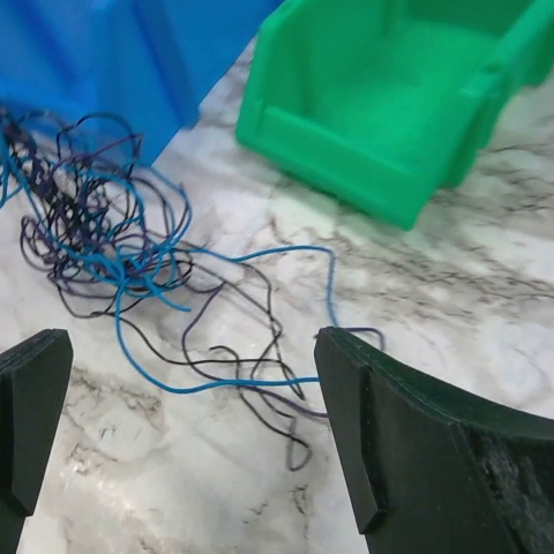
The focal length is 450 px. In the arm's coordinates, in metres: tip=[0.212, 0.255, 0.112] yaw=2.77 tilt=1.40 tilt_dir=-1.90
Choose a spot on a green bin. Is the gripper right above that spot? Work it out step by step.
Green bin: pixel (375, 98)
Where the gripper would land: (249, 410)
Error right in the picture ≈ 0.097 m
Error up in the picture ≈ 0.194 m
Picture right, in the arm's axes = (cos(yaw), sin(yaw)) = (cos(2.77), sin(2.77)) = (-0.932, 0.363)
Picture up, in the arm's axes = (-sin(yaw), cos(yaw)) = (-0.363, -0.932)
Move = error right * picture right + error up * picture up = 0.097 * (-0.932, 0.363) + 0.194 * (-0.363, -0.932) = (-0.161, -0.146) m
New position = tip + move = (0.212, 0.255) + (-0.161, -0.146) = (0.051, 0.109) m
Distance to move = sqrt((-0.161)^2 + (-0.146)^2) = 0.217 m
Lined up (within 0.02 m)? 0.217 >= 0.02, so no
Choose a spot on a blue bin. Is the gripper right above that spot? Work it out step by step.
Blue bin: pixel (142, 60)
Where the gripper would land: (249, 410)
Error right in the picture ≈ -0.040 m
Error up in the picture ≈ 0.193 m
Picture right, in the arm's axes = (cos(yaw), sin(yaw)) = (cos(2.77), sin(2.77)) = (-0.932, 0.363)
Picture up, in the arm's axes = (-sin(yaw), cos(yaw)) = (-0.363, -0.932)
Move = error right * picture right + error up * picture up = -0.040 * (-0.932, 0.363) + 0.193 * (-0.363, -0.932) = (-0.033, -0.194) m
New position = tip + move = (0.212, 0.255) + (-0.033, -0.194) = (0.179, 0.061) m
Distance to move = sqrt((-0.033)^2 + (-0.194)^2) = 0.197 m
Lined up (within 0.02 m)? 0.197 >= 0.02, so no
